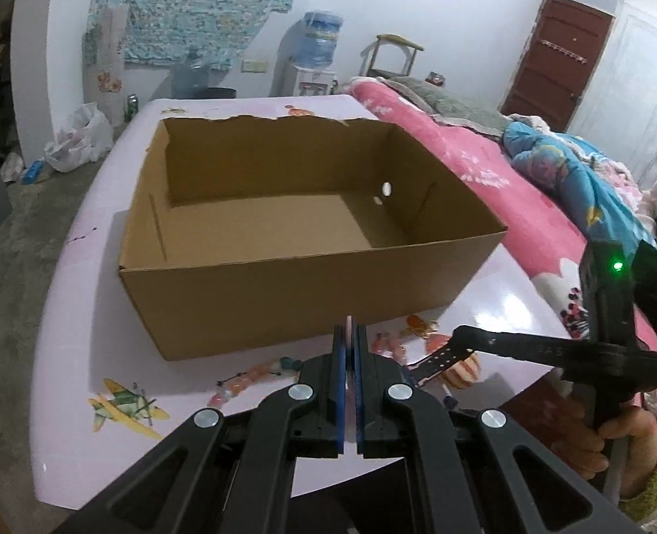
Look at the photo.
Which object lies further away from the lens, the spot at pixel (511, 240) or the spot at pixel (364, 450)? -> spot at pixel (511, 240)
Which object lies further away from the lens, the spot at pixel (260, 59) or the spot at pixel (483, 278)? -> spot at pixel (260, 59)
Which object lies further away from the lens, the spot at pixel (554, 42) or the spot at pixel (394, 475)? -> spot at pixel (554, 42)
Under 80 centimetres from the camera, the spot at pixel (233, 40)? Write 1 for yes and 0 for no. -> 0
